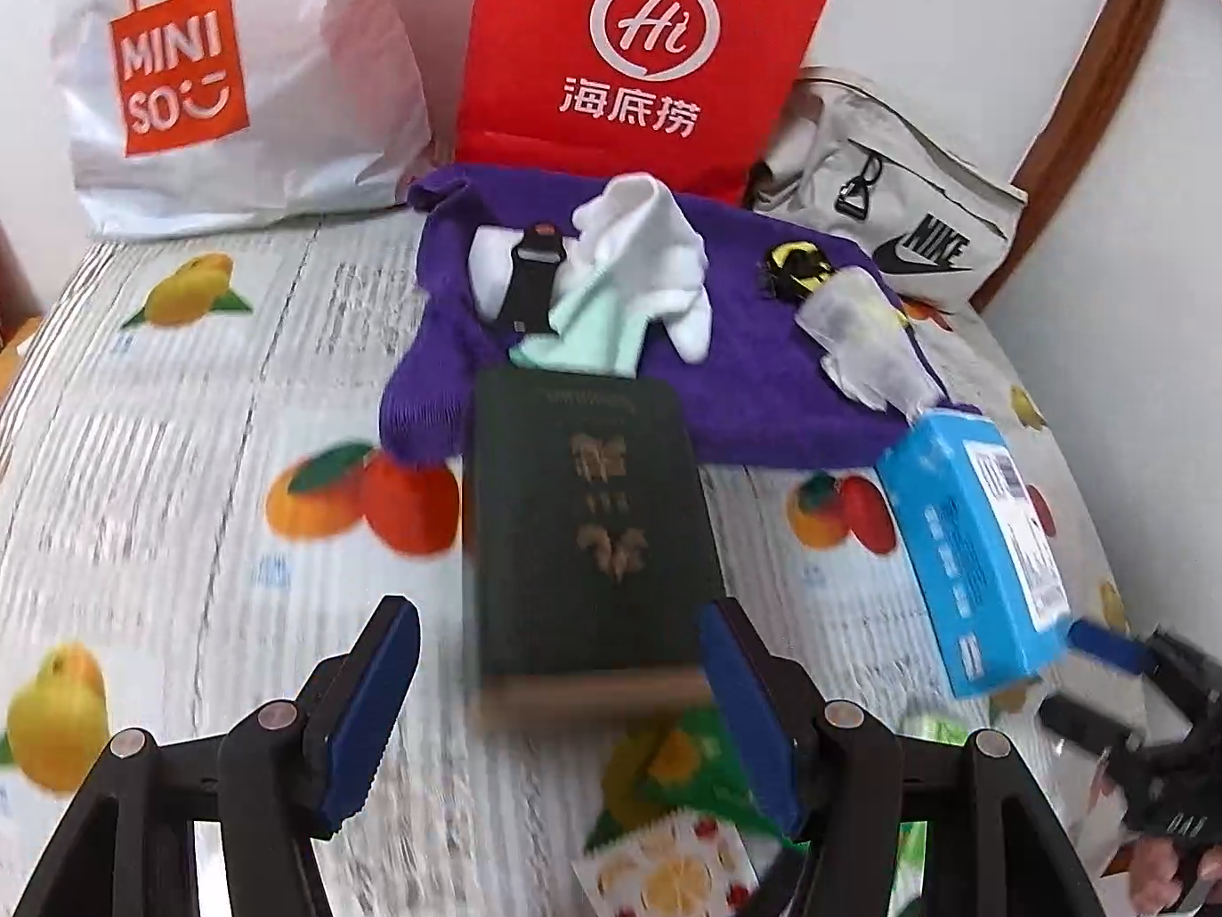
A gripper closing on the dark green book located at 591,554 needs an opening of about 0.078 m.
Of the dark green book located at 591,554 and the grey Nike bag located at 847,167, the camera is farther from the grey Nike bag.
